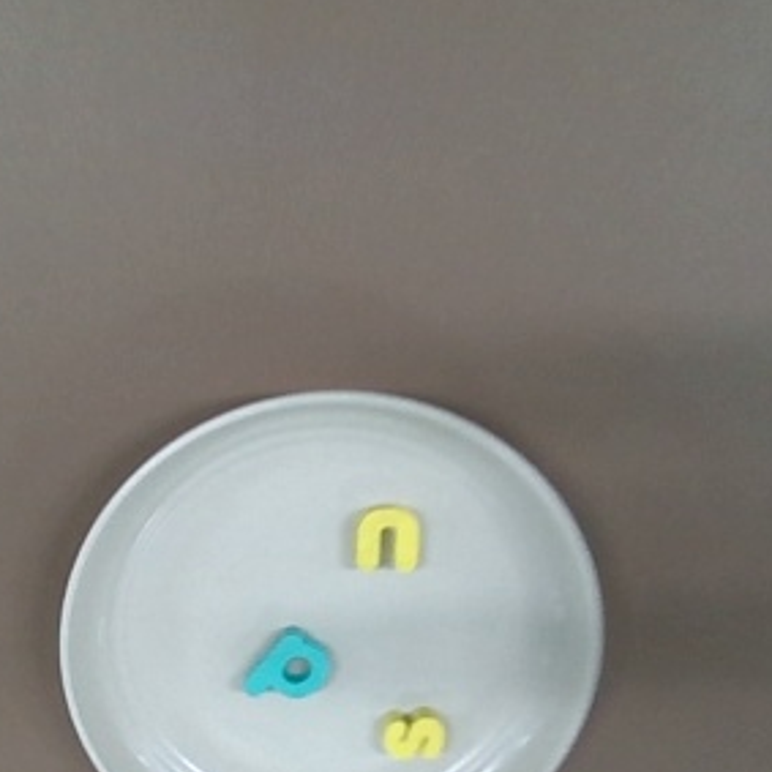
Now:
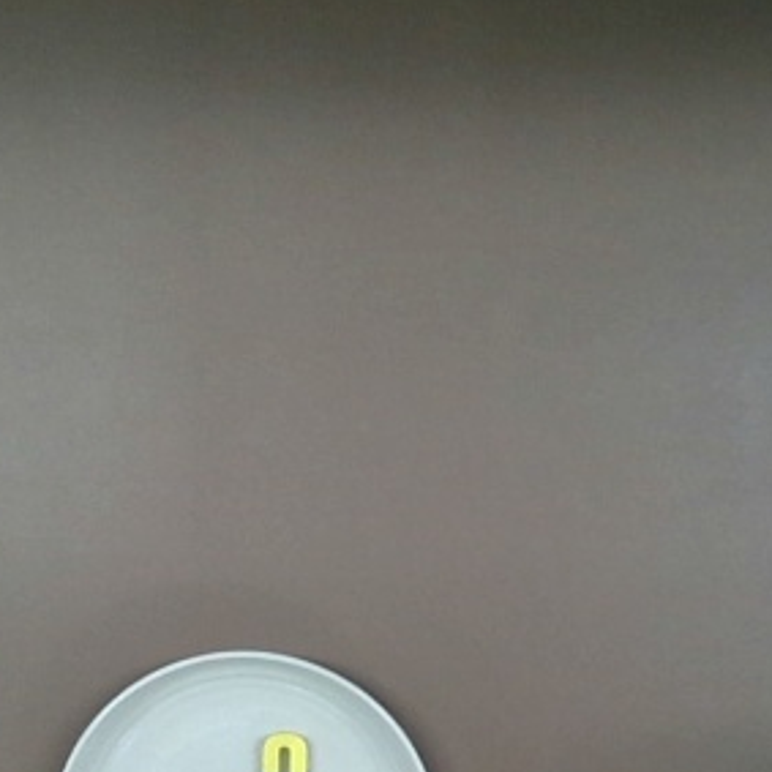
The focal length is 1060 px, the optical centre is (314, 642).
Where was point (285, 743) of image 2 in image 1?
[388, 522]
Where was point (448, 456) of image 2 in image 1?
[663, 69]
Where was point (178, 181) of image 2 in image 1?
out of view
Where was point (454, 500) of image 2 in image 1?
[663, 145]
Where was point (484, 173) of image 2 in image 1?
out of view
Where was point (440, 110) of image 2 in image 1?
out of view
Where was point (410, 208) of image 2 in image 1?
out of view
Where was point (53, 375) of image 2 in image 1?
out of view
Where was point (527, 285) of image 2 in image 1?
out of view
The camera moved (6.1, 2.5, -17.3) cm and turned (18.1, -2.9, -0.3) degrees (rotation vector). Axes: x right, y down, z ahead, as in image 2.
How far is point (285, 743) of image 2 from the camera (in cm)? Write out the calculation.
In image 1: (388, 522)
Lens distortion: small
Without the rotation = (388, 522) rotated by (-18.1, 2.9, 0.3) degrees = (444, 861)
Shift in x = 444 - 285 = 159 px
Pixels from centre = 444 - 314 = 130 px
Depth = (focal length * move right - pixels from centre * move ahead) / shift = (1060 * 6.1 - 130 * (-17.3)) / 159 = (6466 - (-2249)) / 159 = 8715 / 159 = 54.8 cm
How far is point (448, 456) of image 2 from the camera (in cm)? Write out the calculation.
In image 1: (663, 69)
Lens distortion: small
Without the rotation = (663, 69) rotated by (-18.1, 2.9, 0.3) degrees = (685, 445)
Shift in x = 685 - 448 = 237 px
Pixels from centre = 685 - 314 = 371 px
Depth = (focal length * move right - pixels from centre * move ahead) / shift = (1060 * 6.1 - 371 * (-17.3)) / 237 = (6466 - (-6418.3)) / 237 = 12884.3 / 237 = 54.4 cm
